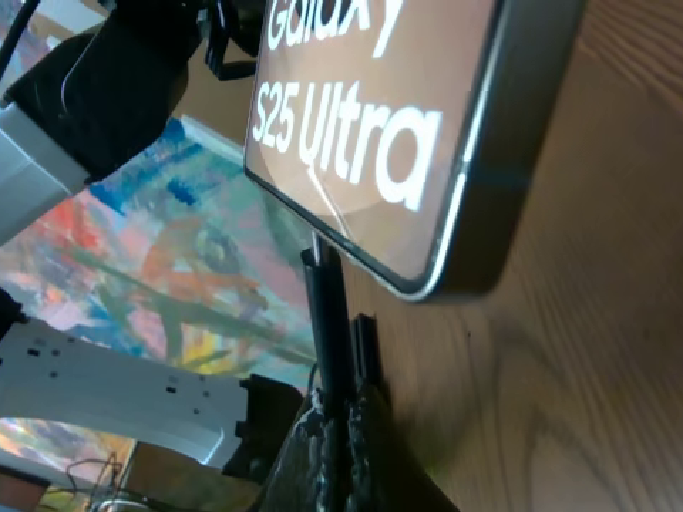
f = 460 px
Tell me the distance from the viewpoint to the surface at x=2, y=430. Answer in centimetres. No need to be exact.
142 centimetres
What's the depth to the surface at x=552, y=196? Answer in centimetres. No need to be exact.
45 centimetres
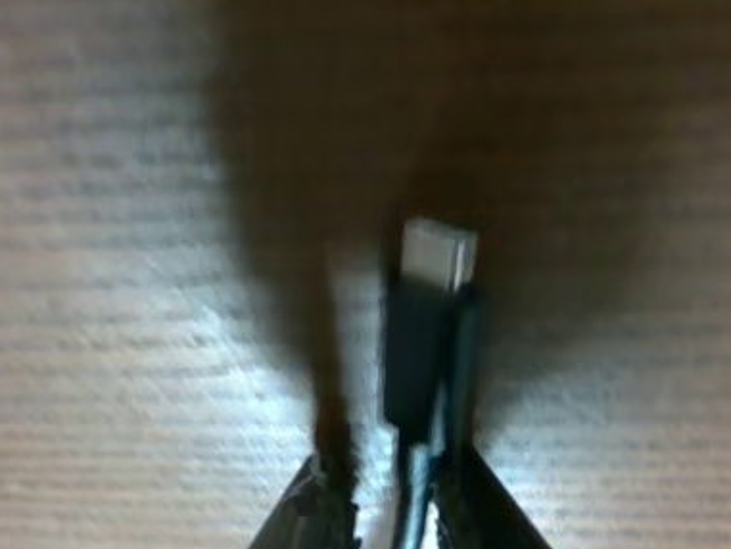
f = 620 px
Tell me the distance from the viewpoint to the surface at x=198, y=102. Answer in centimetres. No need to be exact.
7 centimetres
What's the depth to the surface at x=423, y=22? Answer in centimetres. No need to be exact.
6 centimetres
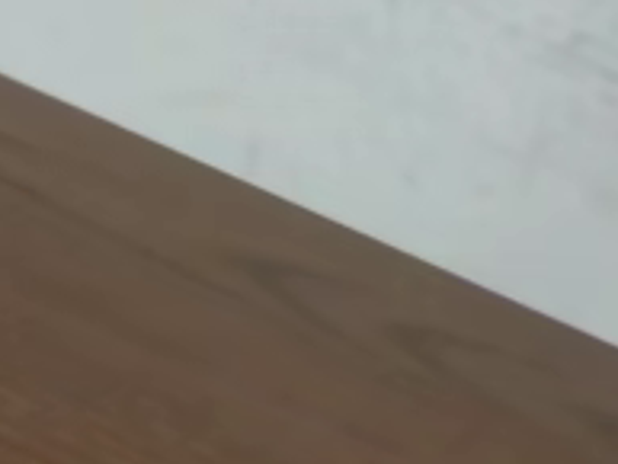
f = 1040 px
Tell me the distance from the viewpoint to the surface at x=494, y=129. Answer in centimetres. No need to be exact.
60 centimetres
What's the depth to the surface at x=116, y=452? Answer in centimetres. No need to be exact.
37 centimetres
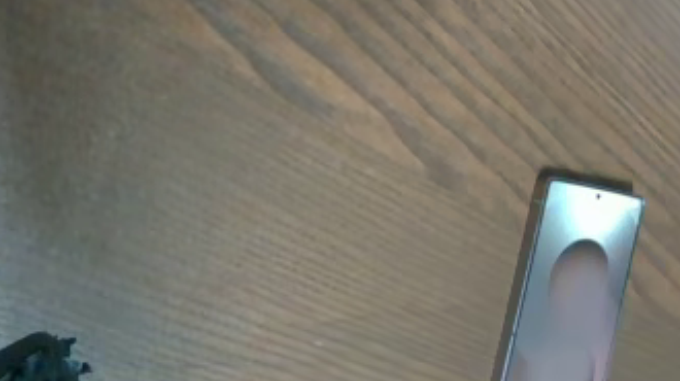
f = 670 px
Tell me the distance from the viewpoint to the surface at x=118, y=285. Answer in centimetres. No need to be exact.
24 centimetres
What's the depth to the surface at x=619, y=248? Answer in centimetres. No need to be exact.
36 centimetres
